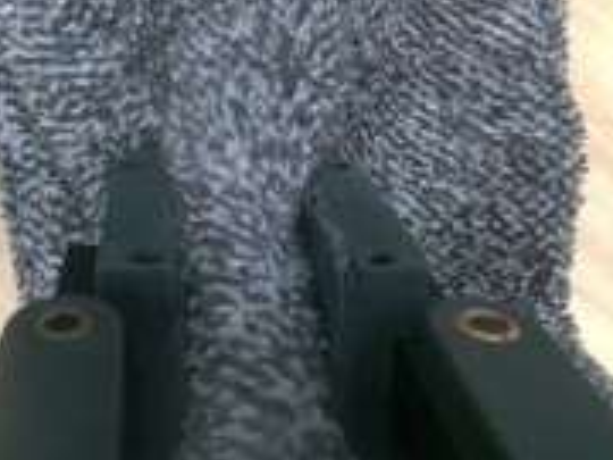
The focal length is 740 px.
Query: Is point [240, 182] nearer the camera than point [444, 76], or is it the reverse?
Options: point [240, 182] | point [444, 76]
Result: point [240, 182]
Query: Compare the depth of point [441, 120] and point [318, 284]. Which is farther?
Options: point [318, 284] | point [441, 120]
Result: point [441, 120]
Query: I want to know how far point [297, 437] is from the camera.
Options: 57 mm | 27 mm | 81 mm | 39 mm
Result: 81 mm
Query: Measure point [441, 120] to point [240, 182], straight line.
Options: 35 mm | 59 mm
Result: 35 mm
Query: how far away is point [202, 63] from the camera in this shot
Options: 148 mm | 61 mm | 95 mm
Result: 95 mm
